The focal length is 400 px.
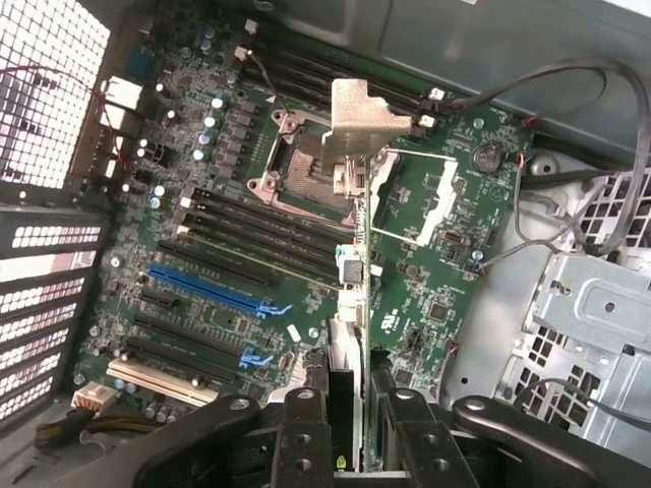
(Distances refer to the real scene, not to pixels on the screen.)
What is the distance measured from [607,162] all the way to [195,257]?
33.7 cm

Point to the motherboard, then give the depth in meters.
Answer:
(433, 254), 0.312 meters

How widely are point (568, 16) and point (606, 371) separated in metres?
0.200

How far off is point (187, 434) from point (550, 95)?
0.289m

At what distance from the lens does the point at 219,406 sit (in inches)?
3.93

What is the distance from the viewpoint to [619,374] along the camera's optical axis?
0.777ft

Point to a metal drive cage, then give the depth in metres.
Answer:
(600, 305), 0.232 metres

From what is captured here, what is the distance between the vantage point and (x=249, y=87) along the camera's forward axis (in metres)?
0.305

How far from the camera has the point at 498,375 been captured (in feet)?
1.090

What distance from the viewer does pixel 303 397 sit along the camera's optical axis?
106 millimetres

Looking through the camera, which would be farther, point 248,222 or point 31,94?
point 248,222

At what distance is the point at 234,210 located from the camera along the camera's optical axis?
308 mm

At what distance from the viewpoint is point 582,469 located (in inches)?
3.06

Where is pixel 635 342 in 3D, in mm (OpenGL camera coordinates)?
(183, -55, -233)

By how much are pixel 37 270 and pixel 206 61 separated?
19.0cm

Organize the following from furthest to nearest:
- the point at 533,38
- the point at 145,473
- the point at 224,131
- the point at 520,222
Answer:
the point at 520,222
the point at 224,131
the point at 533,38
the point at 145,473

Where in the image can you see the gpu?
(351, 279)

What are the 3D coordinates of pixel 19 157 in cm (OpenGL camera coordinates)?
(-17.7, 5.3, -22.9)

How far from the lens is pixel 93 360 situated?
12.53 inches

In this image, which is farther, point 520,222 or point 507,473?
point 520,222
